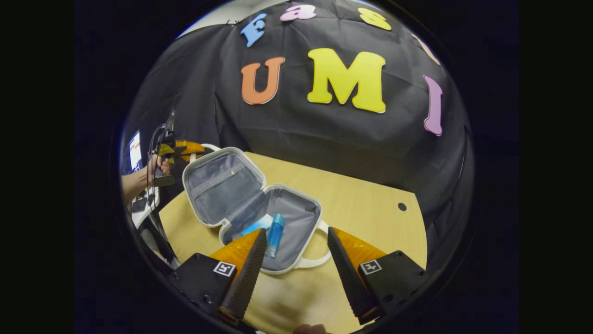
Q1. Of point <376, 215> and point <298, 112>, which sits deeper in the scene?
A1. point <298, 112>

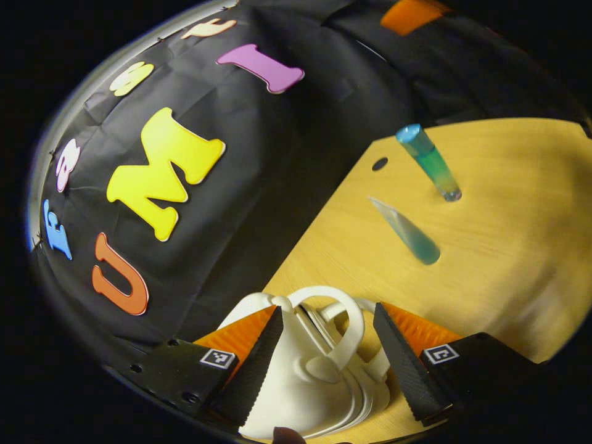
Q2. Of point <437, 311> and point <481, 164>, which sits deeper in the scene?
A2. point <481, 164>

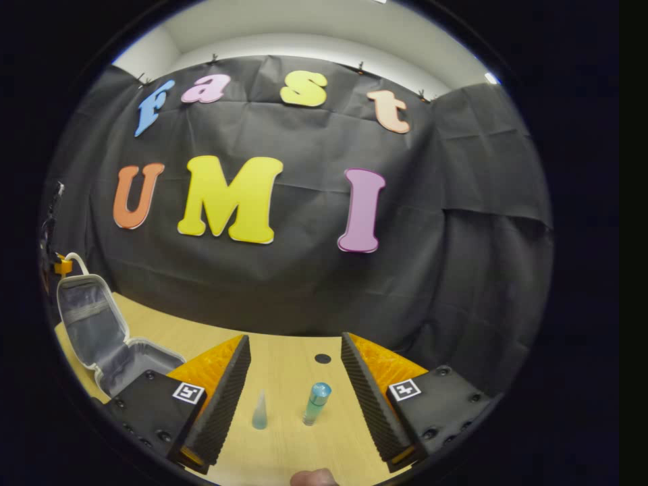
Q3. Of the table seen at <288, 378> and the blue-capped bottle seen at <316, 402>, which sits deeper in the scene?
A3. the table

